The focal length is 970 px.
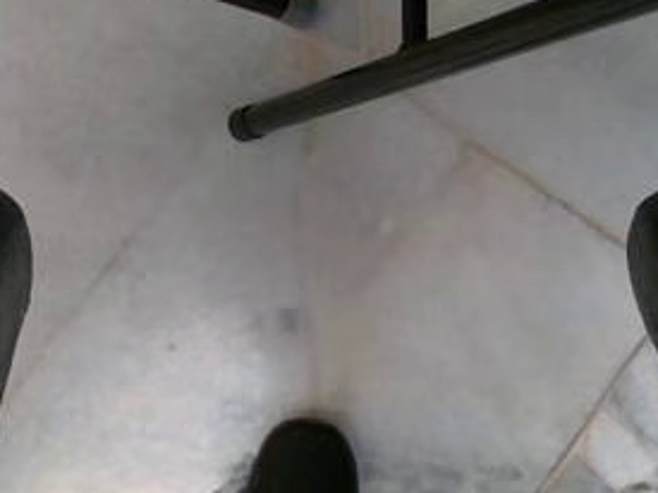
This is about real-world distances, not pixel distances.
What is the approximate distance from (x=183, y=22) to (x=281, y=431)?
0.29m

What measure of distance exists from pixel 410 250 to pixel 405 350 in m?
0.07

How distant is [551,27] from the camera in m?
0.43

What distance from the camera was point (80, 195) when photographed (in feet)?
2.15

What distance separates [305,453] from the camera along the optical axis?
63.3 cm

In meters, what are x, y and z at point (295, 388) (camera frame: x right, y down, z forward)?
(-0.023, 0.094, 0.655)

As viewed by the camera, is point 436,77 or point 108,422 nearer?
point 436,77

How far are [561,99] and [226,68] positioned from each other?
0.23 meters

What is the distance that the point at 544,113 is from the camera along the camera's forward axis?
0.68m

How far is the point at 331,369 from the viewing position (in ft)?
2.16

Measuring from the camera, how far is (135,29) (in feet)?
2.18

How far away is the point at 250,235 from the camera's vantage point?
66.0cm

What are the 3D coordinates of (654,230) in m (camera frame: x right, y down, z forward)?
(0.033, -0.002, 0.103)

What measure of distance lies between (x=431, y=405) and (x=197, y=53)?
284mm

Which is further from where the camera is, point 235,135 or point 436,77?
point 235,135

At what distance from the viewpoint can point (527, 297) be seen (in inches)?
26.29

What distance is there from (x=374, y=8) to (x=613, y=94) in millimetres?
172

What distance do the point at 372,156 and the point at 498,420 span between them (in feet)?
0.63

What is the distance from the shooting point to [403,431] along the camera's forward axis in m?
0.66

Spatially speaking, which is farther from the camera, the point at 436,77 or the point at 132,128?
the point at 132,128

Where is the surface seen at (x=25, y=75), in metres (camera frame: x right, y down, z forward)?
(-0.212, -0.119, 0.658)
